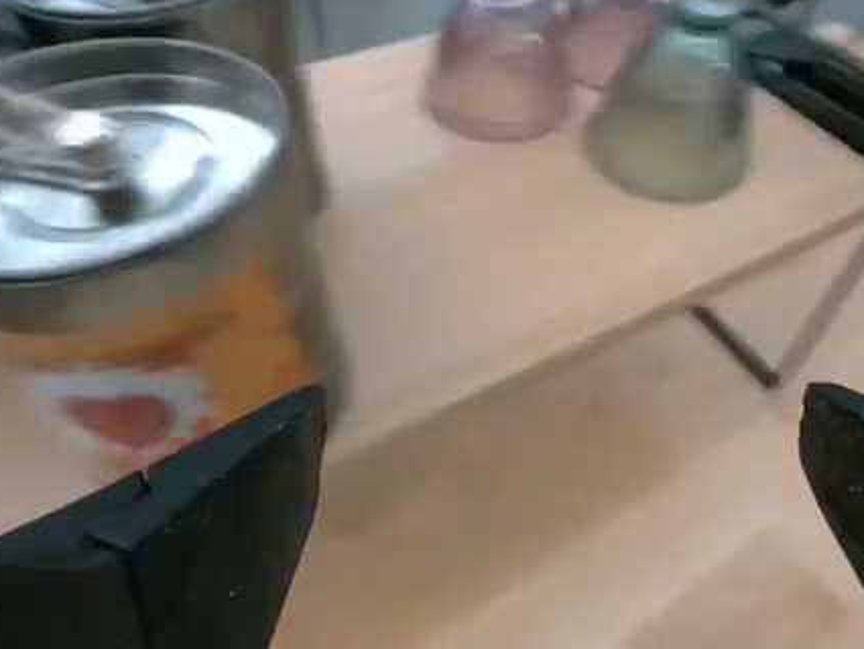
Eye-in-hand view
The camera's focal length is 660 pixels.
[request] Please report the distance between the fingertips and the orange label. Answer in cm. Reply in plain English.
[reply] It measures 8.8 cm.
